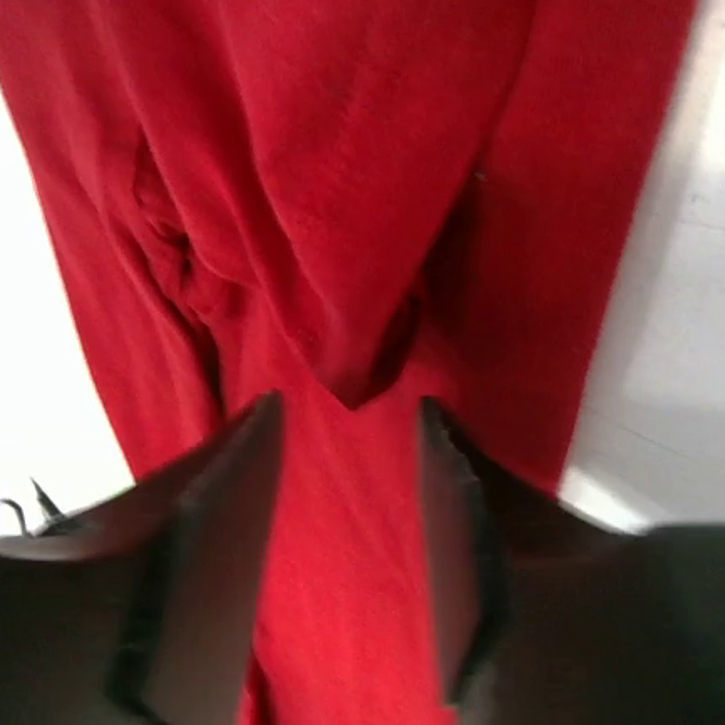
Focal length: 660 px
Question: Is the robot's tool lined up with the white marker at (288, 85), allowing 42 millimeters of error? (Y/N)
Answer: There isn't a white marker in this view.

Question: Do you have the dark red t-shirt in sight? (Y/N)
Answer: Y

